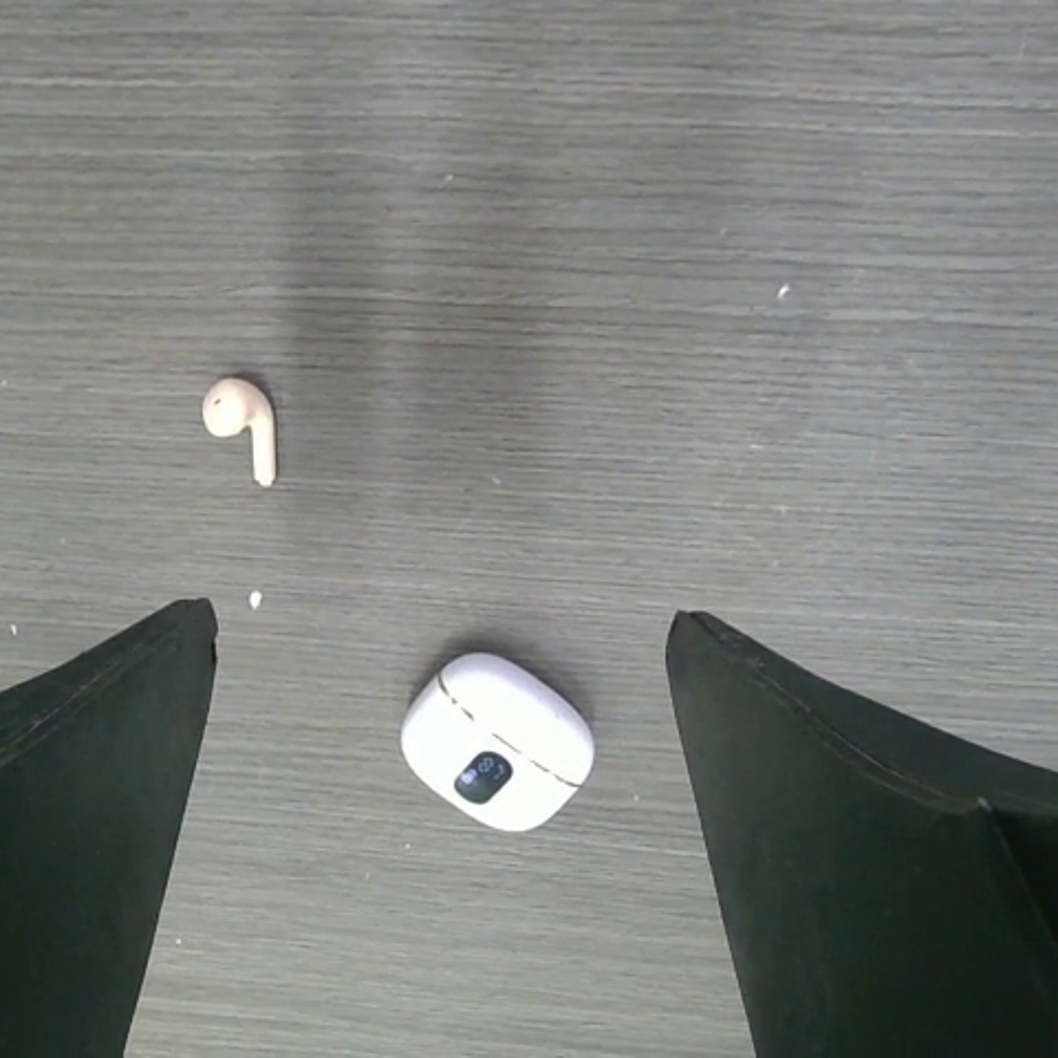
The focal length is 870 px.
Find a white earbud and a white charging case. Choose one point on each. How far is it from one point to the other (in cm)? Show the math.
White earbud: at (236, 406), depth ≈ 23.4 cm
White charging case: at (490, 737), depth ≈ 24.4 cm
Gap across the image ≈ 11.5 cm
Depth gap = 24.4 - 23.4 = 1.0 cm
Distance = sqrt(gap across the image^2 + depth gap^2) = sqrt(11.5^2 + 1.0^2) = 11.5 cm
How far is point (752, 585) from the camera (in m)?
0.248
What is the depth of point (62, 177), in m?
0.231
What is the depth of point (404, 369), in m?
0.238
